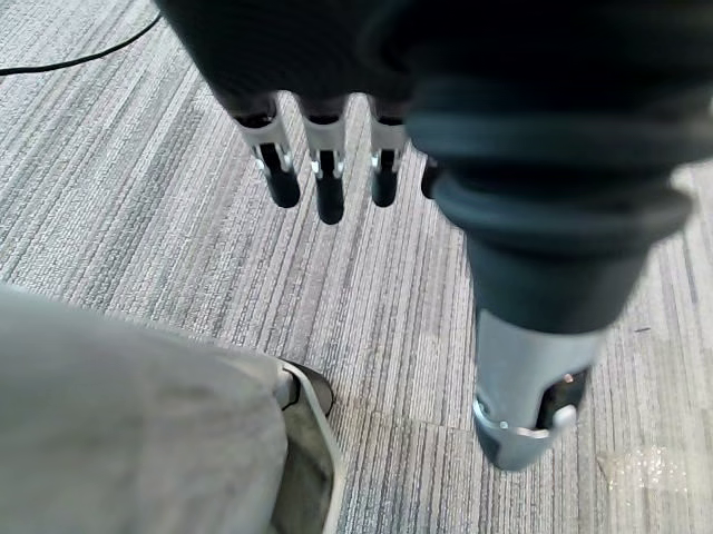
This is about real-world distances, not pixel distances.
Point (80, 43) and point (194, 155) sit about 25.1 cm from each other.
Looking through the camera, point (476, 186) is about 5.3 cm away.
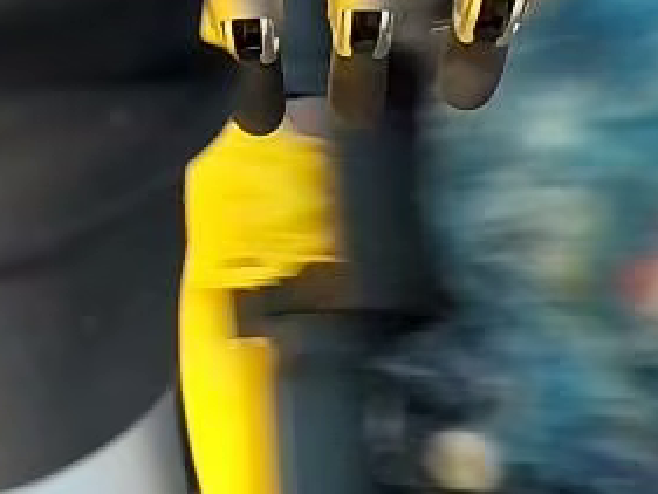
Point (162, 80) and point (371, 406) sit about 31.8 cm from each other.
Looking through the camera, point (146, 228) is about 6.7 cm away.
